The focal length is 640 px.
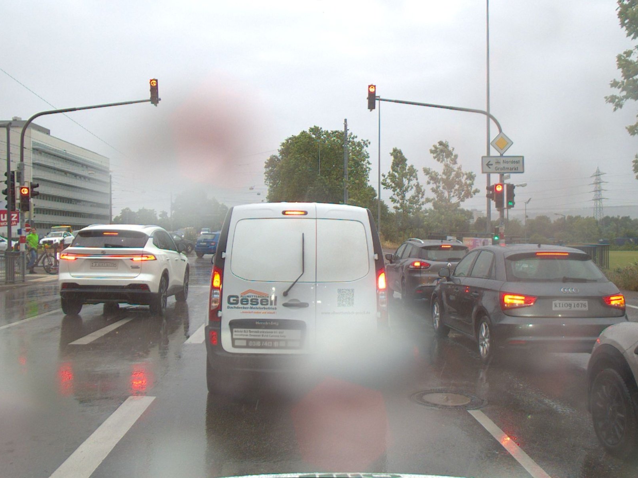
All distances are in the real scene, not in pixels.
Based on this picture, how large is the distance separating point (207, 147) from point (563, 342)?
14.6 ft

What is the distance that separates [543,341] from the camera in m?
7.28

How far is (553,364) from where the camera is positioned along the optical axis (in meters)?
7.26

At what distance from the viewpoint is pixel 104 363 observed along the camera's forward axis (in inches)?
439

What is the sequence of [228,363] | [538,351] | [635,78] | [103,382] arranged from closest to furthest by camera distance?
[228,363]
[538,351]
[103,382]
[635,78]

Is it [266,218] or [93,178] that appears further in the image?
[93,178]

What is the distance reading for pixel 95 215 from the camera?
11.2 meters

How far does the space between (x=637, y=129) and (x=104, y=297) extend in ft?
50.2

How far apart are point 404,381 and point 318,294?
1.09 meters

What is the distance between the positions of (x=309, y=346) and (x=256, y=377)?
0.52 metres

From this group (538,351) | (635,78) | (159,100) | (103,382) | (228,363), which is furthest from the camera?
(159,100)

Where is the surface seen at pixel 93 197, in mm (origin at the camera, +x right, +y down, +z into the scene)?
(-3917, -686, 11160)

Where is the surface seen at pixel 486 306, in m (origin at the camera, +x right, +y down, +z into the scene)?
(1.95, 0.75, 7.53)

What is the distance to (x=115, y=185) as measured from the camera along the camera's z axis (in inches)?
441

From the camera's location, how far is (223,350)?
18.8 ft

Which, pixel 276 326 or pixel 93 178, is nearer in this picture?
pixel 276 326

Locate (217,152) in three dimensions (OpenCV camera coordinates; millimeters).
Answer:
(-894, -726, 5636)

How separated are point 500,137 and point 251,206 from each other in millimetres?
19110

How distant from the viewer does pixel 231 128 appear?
18.8 ft

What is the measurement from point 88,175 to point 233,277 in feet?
21.3

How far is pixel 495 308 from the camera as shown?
297 inches

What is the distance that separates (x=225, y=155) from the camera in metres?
5.76

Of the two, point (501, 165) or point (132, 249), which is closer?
point (132, 249)
